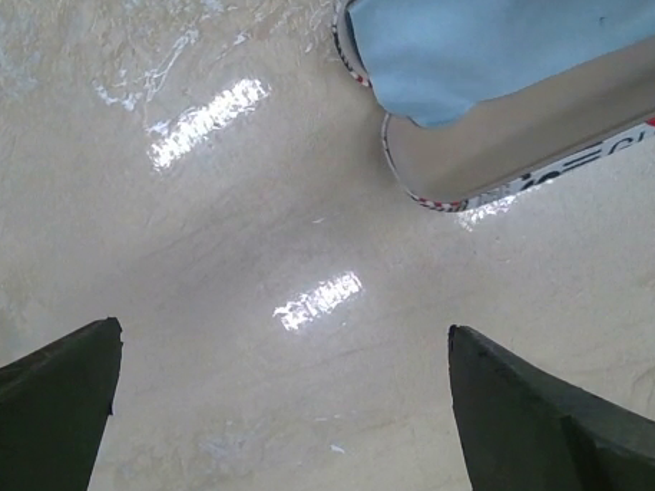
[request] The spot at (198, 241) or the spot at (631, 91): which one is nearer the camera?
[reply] The spot at (631, 91).
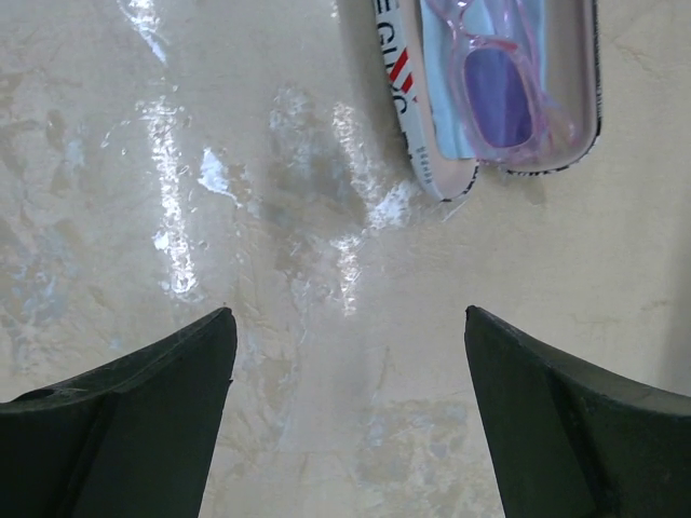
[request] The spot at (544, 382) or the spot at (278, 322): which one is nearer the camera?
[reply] The spot at (544, 382).
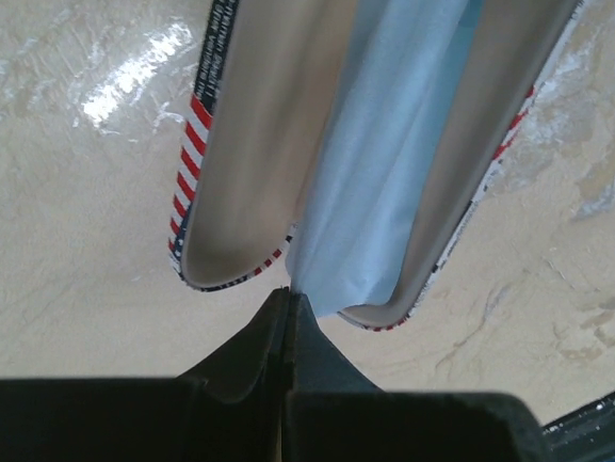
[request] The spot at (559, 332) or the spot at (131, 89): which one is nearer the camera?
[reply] The spot at (131, 89).
